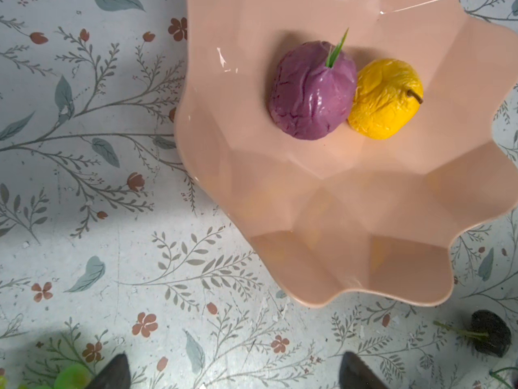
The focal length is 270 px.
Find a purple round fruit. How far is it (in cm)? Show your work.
Location: (311, 90)
Opposite edges: (272, 81), (353, 100)
Size in the image = sqrt((353 - 272)^2 + (100 - 81)^2) = 83 px
Real size: about 5.5 cm
Distance = focal length * real size / size in the image = 270 * 5.5 / 83 = 17.9 cm
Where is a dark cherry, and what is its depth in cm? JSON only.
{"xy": [491, 334], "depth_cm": 23.6}
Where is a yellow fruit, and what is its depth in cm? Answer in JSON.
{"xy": [384, 98], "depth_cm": 18.8}
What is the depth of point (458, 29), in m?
0.208
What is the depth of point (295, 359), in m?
0.220
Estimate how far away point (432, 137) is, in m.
0.225
